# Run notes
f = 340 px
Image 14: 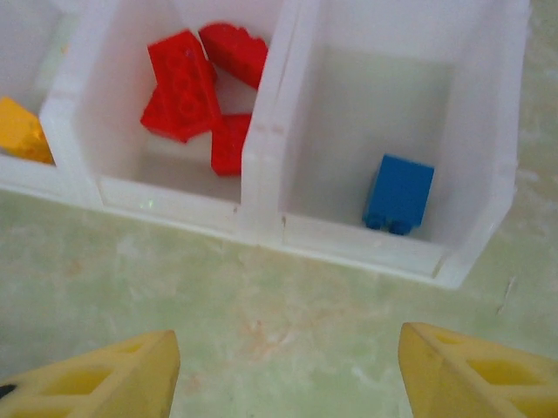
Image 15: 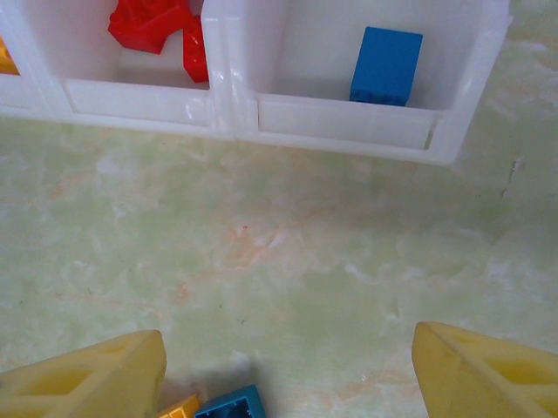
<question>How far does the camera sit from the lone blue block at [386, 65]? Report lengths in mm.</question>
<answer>185</answer>
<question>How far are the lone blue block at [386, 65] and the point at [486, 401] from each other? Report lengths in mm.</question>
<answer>170</answer>
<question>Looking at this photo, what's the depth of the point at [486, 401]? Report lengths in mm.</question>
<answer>61</answer>
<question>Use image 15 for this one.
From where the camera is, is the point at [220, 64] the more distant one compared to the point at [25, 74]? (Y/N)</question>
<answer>N.</answer>
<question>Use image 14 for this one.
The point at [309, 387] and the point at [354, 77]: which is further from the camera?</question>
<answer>point at [354, 77]</answer>
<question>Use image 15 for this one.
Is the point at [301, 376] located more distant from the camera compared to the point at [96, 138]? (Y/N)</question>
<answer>N.</answer>
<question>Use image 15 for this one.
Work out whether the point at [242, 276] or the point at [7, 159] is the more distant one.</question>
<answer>point at [7, 159]</answer>
